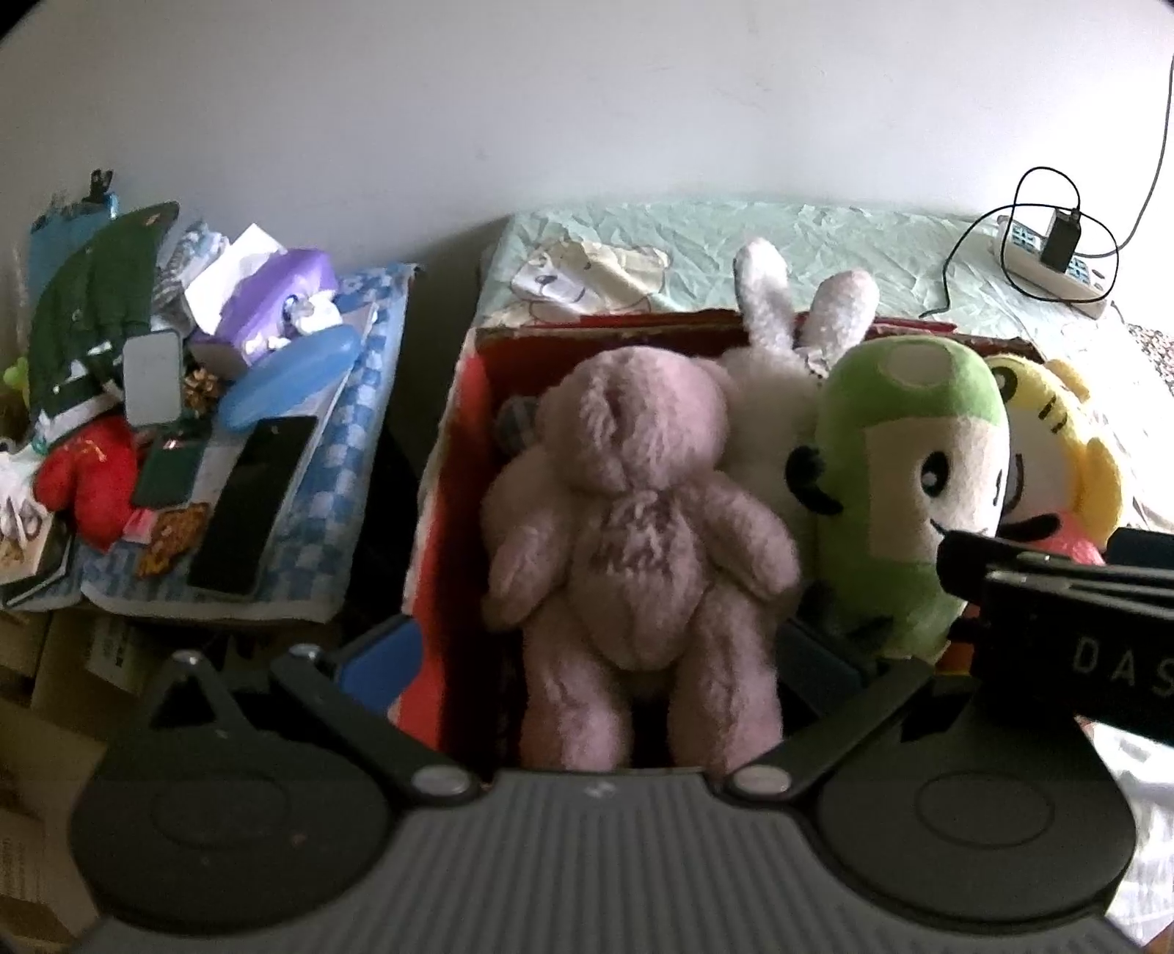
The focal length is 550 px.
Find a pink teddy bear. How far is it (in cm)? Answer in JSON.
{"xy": [637, 571], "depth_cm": 16.2}
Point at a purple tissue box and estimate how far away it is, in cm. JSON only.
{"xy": [250, 316], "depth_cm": 41.8}
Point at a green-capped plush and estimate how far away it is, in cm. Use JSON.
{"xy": [907, 461], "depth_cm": 15.3}
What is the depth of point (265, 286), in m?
0.437
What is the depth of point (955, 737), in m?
0.061
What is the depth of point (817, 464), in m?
0.151
